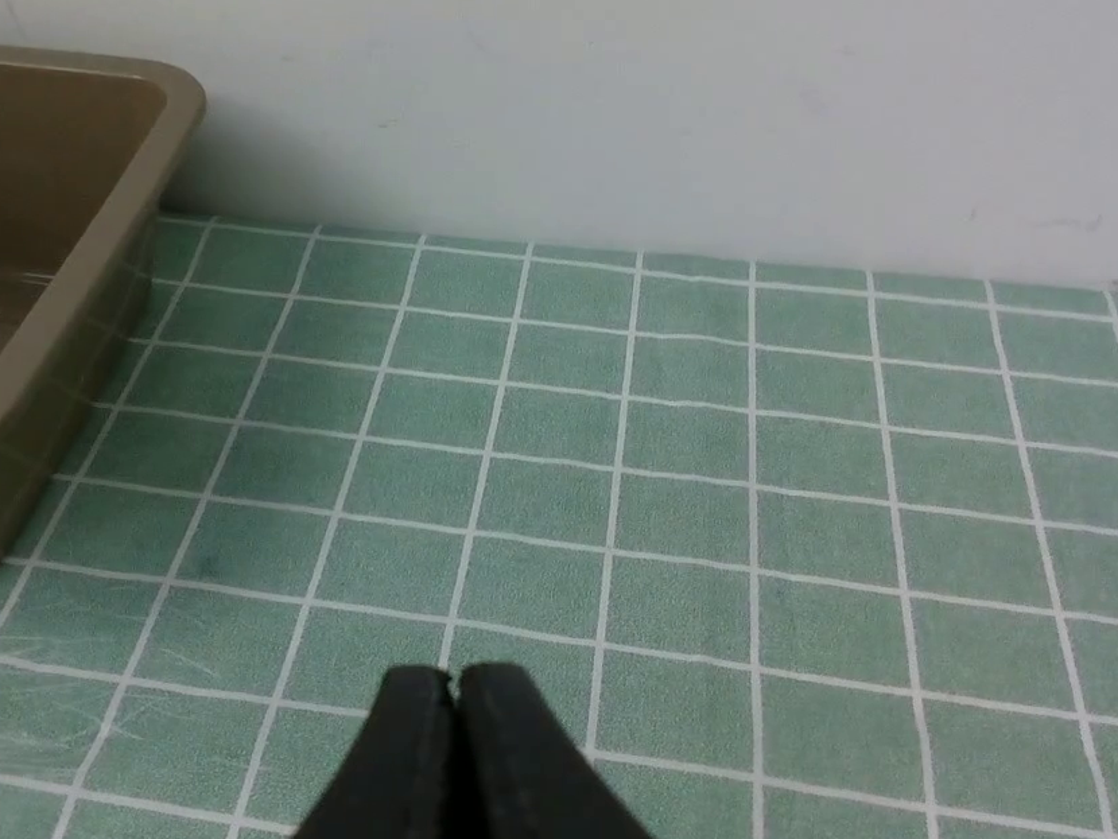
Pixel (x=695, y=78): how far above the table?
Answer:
Roughly 8.2 cm.
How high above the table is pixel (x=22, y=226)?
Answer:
Roughly 2.2 cm.
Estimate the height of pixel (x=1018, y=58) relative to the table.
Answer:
Roughly 9.9 cm.
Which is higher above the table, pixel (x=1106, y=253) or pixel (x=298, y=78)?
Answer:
Pixel (x=298, y=78).
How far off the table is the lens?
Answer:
Roughly 31.8 cm.
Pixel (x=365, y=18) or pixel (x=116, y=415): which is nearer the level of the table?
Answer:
Pixel (x=116, y=415).
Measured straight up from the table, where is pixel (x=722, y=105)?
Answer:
Roughly 7.1 cm.
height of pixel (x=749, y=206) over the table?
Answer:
Roughly 2.6 cm.
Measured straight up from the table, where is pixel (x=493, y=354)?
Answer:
Roughly 0.0 cm.
